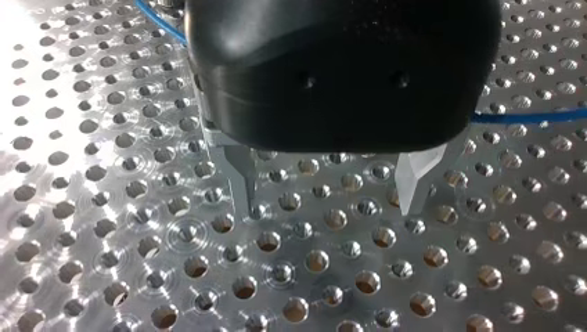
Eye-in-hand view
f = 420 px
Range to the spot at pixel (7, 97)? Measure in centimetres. That's 20.4 centimetres.
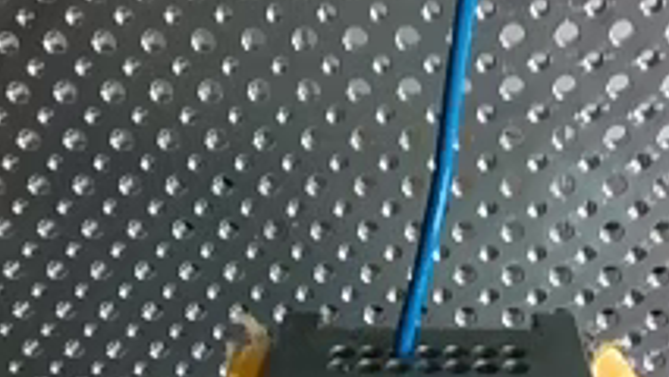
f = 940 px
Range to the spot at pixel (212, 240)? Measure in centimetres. That's 40.9 centimetres.
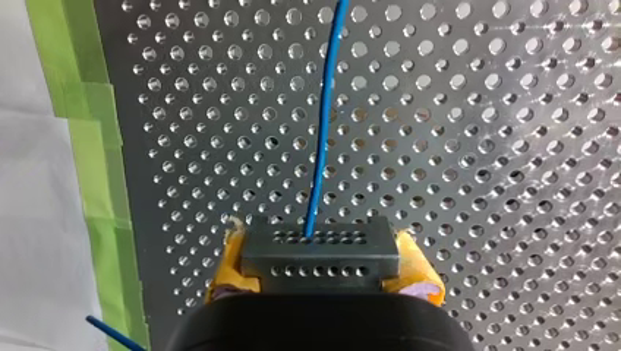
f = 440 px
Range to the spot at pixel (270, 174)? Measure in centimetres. That's 31.4 centimetres.
